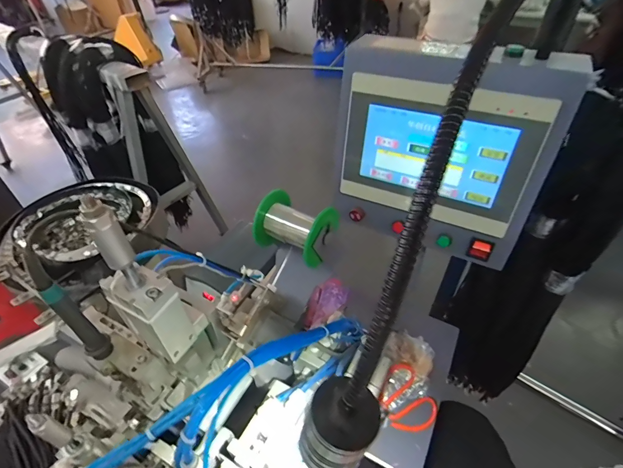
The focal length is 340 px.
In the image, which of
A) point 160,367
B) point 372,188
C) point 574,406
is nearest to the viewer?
point 160,367

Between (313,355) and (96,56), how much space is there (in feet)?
3.835

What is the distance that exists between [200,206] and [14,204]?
0.858 metres

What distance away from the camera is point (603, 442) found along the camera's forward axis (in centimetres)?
91.4

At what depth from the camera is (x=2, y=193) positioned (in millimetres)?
1575

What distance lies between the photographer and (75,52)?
107.3 cm

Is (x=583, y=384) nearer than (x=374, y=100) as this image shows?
No

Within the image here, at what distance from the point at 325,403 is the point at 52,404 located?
42.0 cm

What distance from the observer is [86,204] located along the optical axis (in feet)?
0.738

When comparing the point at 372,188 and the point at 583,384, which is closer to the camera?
the point at 372,188

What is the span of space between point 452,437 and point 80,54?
1379mm

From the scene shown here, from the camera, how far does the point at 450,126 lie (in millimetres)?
148

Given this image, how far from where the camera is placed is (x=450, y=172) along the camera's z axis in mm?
380

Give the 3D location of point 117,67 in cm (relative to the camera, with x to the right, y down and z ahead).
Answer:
(-60.7, -52.0, 107.6)

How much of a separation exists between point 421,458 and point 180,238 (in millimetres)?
1416

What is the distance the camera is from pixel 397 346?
0.584 m

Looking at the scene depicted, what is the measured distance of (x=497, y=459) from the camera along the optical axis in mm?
590

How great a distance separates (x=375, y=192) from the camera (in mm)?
437

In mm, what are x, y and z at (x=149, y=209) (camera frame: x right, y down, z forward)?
(-321, -49, 683)

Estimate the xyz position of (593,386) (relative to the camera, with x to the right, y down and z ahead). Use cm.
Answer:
(117.5, 63.6, 143.5)

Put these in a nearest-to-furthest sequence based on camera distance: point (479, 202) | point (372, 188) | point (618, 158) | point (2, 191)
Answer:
point (479, 202), point (372, 188), point (618, 158), point (2, 191)

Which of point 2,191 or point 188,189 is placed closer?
point 188,189

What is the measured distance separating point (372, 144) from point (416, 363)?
36.5 cm
